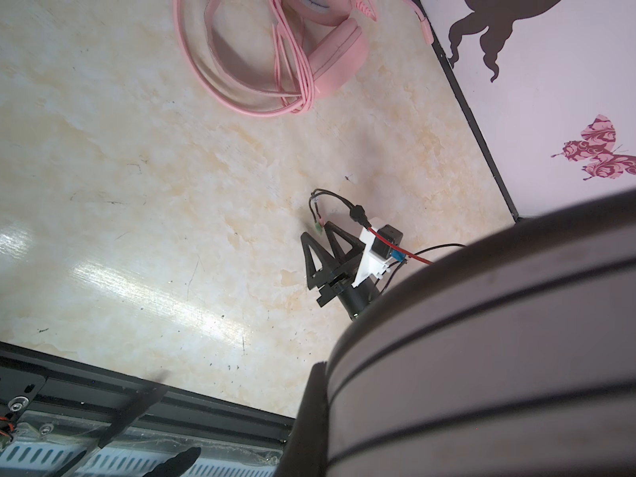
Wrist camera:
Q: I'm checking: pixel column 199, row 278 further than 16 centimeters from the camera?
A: yes
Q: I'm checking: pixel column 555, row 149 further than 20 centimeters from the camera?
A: yes
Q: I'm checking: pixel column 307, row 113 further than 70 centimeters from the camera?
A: no
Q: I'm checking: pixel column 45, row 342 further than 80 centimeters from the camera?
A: no
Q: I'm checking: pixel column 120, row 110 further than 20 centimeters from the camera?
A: yes
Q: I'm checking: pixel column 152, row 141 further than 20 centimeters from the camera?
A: yes
